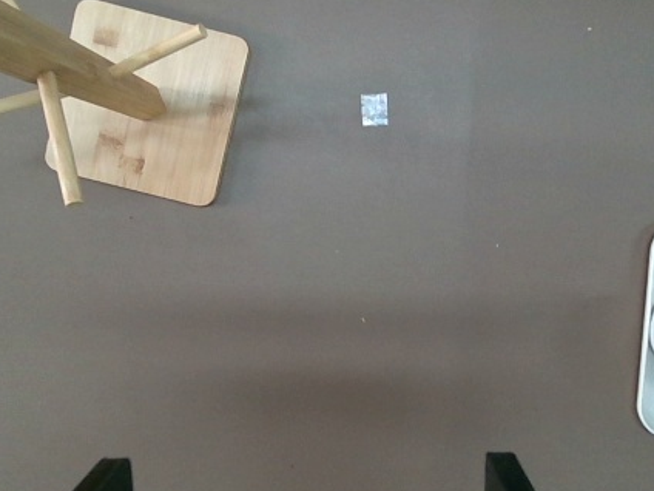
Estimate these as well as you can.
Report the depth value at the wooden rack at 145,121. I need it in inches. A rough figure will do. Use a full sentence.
The wooden rack at 145,121 has a depth from the camera of 22 in.
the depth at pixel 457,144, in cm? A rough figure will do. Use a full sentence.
The estimated depth of pixel 457,144 from the camera is 56 cm.
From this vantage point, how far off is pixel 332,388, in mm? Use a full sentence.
Pixel 332,388 appears at a camera distance of 586 mm.
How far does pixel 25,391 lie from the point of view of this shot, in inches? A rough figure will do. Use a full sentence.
The estimated depth of pixel 25,391 from the camera is 23 in.
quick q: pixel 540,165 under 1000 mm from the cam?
yes
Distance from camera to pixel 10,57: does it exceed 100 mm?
yes
